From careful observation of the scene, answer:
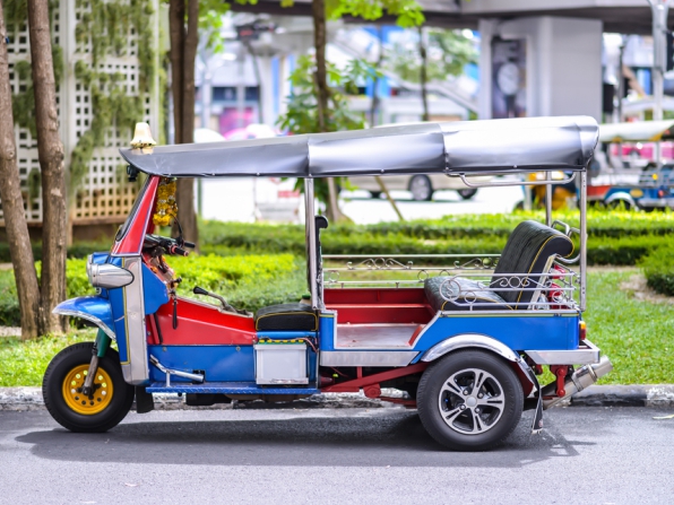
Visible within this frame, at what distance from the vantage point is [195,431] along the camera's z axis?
734cm

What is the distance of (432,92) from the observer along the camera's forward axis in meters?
49.2

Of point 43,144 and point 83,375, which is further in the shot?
point 43,144

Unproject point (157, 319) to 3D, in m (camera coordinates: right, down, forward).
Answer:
(-1.14, 0.42, 6.93)

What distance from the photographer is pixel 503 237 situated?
1658cm

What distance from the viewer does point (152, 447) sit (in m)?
6.84

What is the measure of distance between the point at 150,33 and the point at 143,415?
9.66 m

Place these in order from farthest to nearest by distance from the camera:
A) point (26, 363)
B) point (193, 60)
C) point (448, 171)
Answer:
point (193, 60) > point (26, 363) > point (448, 171)

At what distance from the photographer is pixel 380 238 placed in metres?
16.1

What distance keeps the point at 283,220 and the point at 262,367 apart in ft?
55.0

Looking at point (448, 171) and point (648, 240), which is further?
point (648, 240)

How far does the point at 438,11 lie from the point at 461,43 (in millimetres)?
19902

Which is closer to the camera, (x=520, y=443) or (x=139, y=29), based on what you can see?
(x=520, y=443)

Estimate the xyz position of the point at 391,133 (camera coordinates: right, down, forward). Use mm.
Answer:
(344, -745, 6849)

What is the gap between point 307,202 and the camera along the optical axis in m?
6.72

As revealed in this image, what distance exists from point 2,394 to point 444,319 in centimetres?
339

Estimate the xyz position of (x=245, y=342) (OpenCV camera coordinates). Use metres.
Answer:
(-0.58, 0.57, 6.92)

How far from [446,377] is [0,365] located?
12.6 feet

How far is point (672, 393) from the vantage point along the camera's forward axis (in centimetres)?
794

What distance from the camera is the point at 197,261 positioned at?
1254 centimetres

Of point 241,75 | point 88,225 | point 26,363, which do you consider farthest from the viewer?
point 241,75

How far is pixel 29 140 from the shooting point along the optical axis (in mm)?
15680

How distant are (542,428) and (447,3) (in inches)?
950
